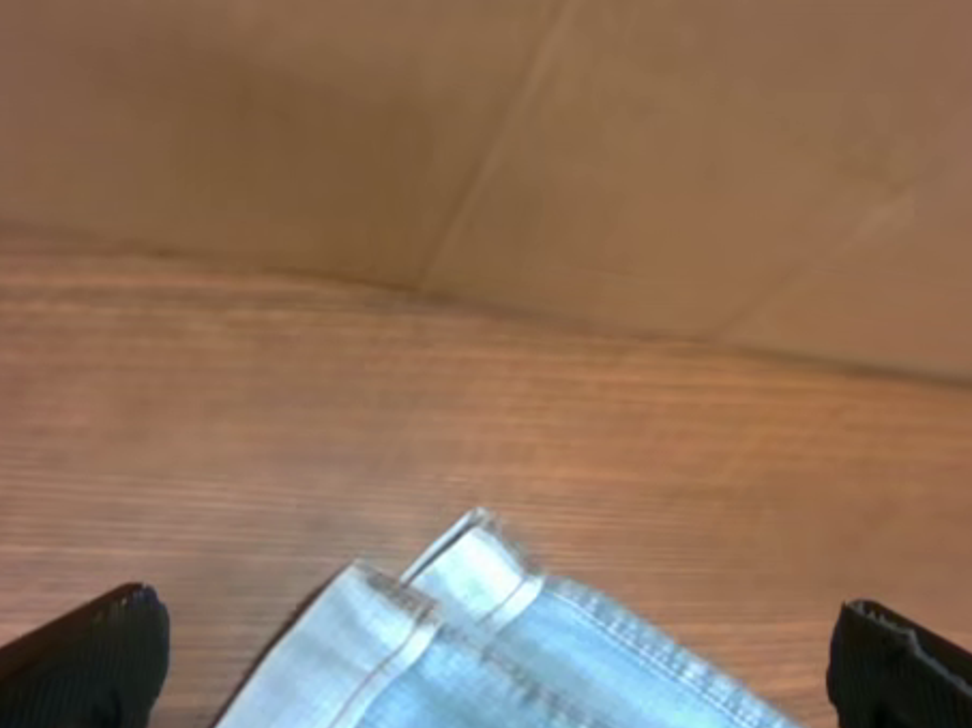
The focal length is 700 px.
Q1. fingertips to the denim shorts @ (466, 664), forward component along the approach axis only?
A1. That'd be 0.102 m.

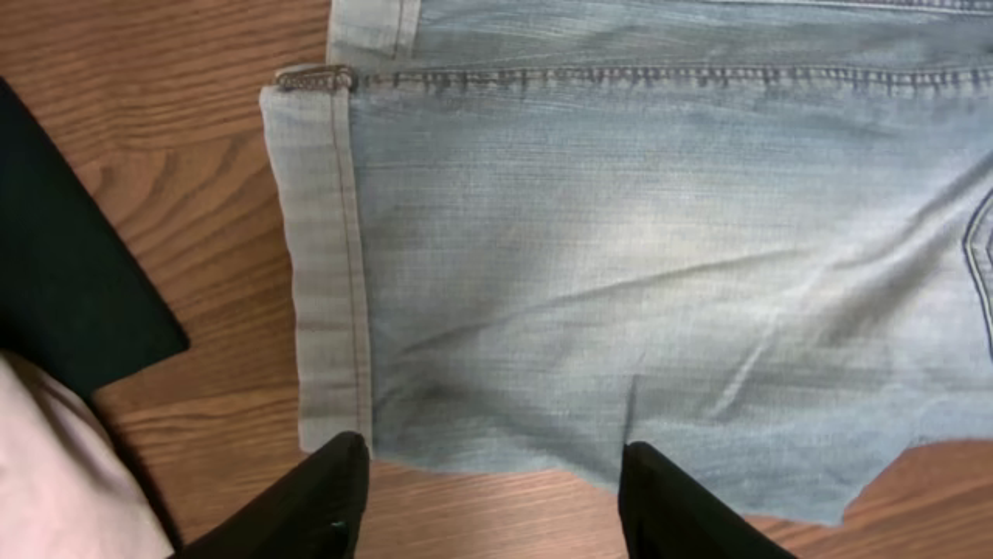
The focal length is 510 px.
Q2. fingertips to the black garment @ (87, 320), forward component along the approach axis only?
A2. That'd be 0.135 m.

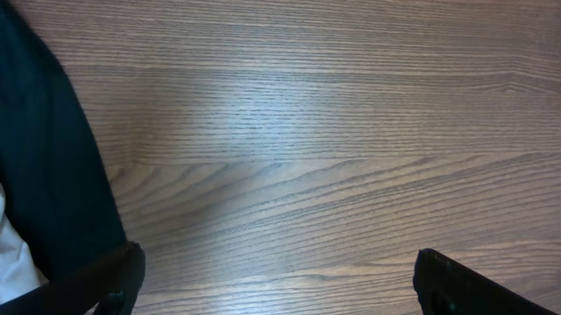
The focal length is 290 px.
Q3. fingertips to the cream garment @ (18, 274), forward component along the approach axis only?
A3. That'd be 0.082 m.

